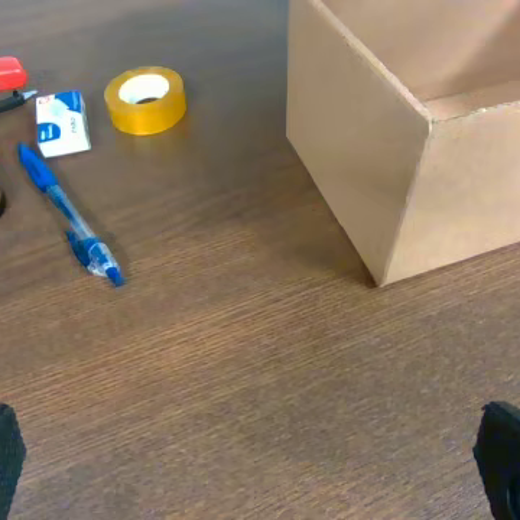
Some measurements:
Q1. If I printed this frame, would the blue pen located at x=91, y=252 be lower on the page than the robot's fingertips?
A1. no

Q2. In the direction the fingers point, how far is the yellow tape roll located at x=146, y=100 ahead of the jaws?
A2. 26.5 cm

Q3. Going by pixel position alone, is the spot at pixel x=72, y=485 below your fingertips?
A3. yes

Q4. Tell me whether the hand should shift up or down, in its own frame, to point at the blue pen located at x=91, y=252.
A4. down

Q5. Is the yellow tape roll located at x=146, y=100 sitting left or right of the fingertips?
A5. left

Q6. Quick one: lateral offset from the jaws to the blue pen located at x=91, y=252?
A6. 8.8 cm to the left

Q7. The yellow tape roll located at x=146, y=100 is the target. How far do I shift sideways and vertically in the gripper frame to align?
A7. 7.4 cm to the left, 3.0 cm up

